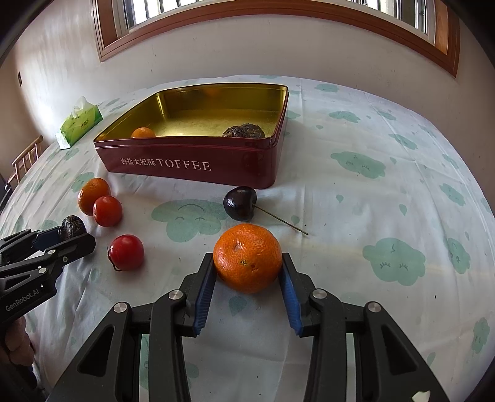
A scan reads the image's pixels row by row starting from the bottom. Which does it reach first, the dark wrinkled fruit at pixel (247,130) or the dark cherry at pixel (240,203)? the dark cherry
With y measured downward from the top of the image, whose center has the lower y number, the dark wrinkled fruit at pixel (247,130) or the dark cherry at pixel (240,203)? the dark wrinkled fruit
